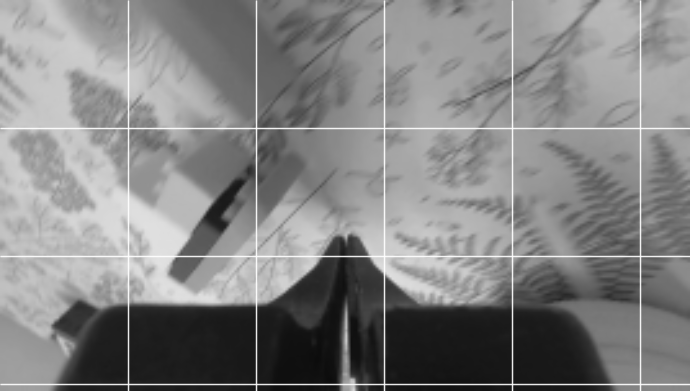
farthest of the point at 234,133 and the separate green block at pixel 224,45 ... The point at 234,133.
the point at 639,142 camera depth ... 105 mm.
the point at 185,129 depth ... 160 mm.
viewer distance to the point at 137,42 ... 138 mm.
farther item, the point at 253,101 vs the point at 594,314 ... The point at 594,314.
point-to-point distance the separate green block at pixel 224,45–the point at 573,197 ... 125 mm.
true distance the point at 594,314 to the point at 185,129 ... 187 mm.
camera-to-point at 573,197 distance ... 122 mm.
